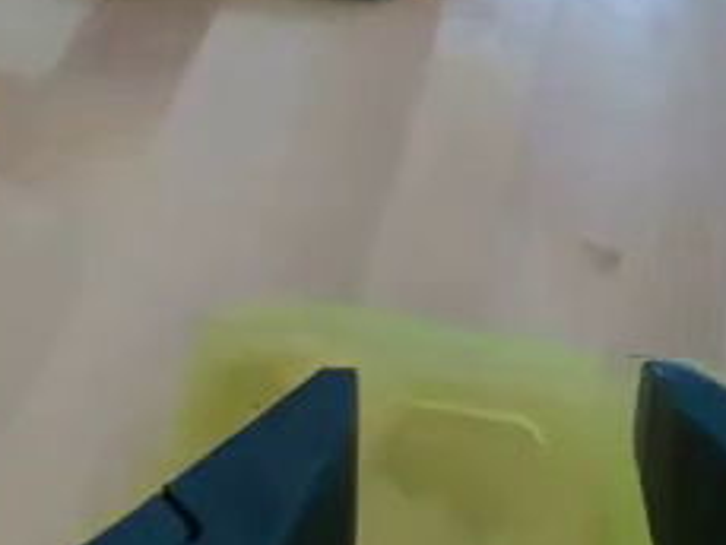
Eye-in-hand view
Q: distance camera the spot at pixel <559, 242>
Answer in centimetres.
A: 40.6
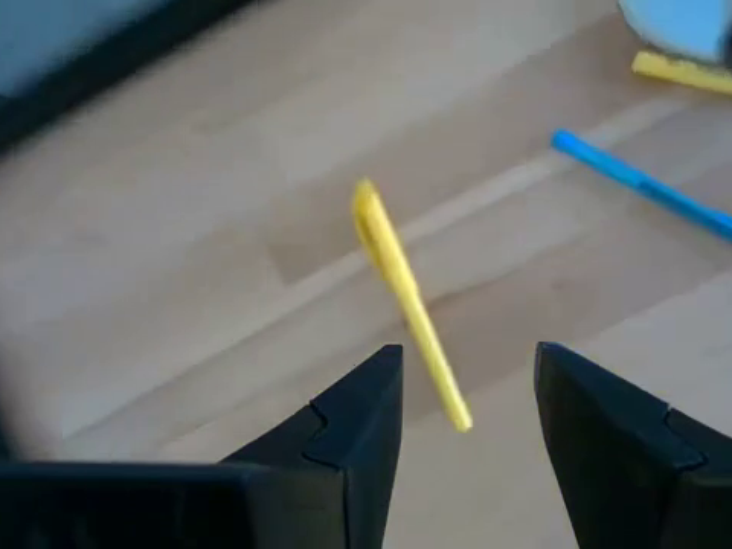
Q: distance camera the spot at pixel <478, 165>
Answer in centimetres.
A: 25.1
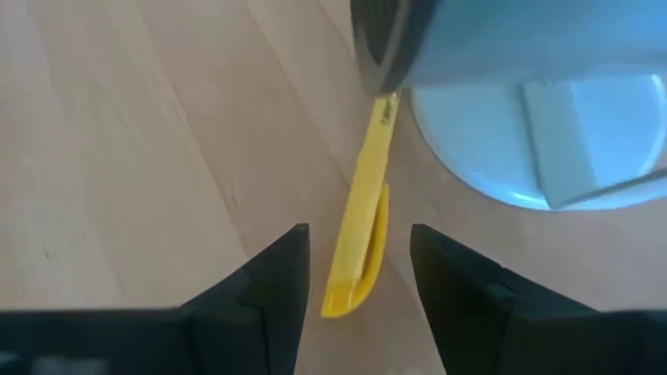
Q: distance camera the spot at pixel <281, 129>
Answer in centimetres.
A: 14.8
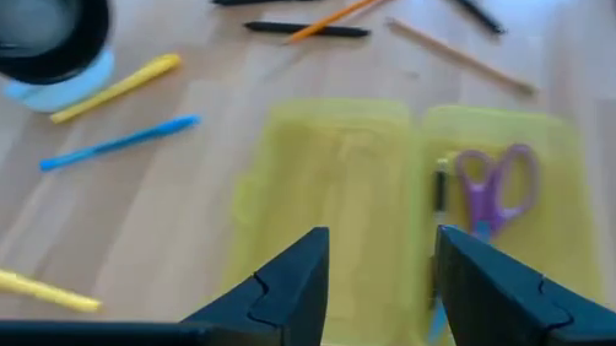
Q: distance camera the spot at pixel <230, 65>
Answer in centimetres.
A: 44.1
